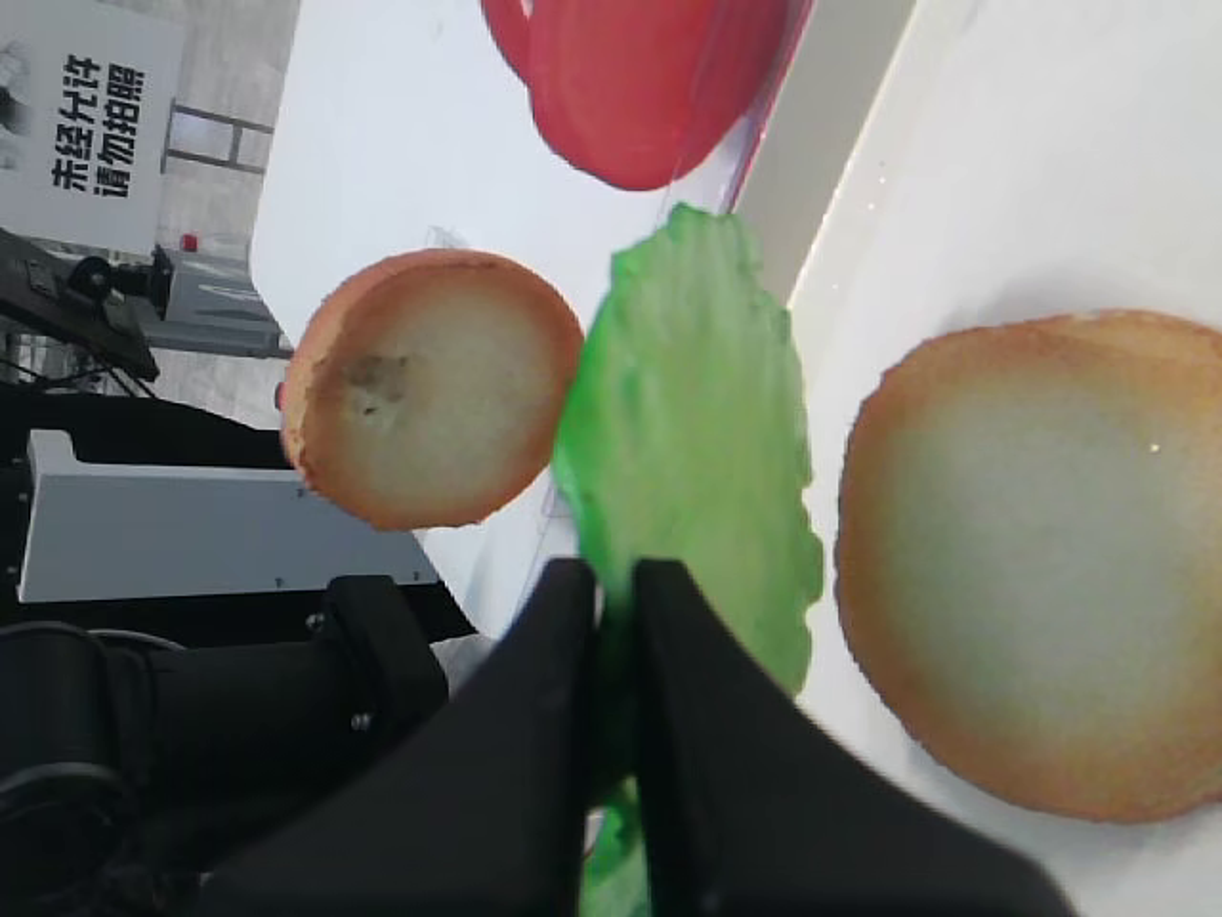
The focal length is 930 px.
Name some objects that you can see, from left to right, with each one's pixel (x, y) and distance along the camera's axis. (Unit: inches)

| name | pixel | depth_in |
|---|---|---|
| white sign | [88, 88] | 85.8 |
| round bread bun | [430, 388] | 11.1 |
| red plastic object | [632, 94] | 9.2 |
| round bread bun | [1030, 543] | 7.0 |

